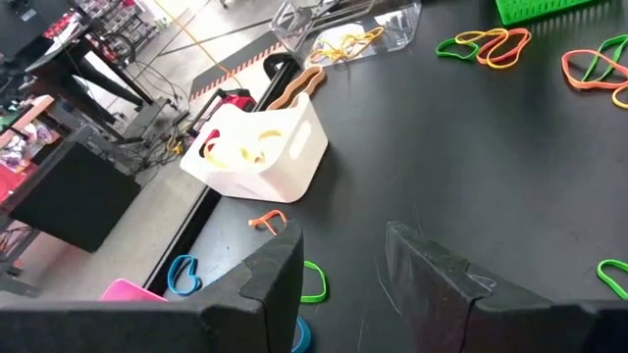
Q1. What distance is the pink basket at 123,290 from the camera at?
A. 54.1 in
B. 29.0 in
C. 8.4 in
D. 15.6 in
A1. D

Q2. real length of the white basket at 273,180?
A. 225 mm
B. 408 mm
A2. A

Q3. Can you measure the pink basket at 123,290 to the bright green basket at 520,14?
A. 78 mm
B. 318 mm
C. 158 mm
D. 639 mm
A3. D

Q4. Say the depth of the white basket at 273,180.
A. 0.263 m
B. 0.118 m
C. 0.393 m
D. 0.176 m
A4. C

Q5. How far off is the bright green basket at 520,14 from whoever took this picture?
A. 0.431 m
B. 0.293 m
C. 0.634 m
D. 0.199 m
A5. A

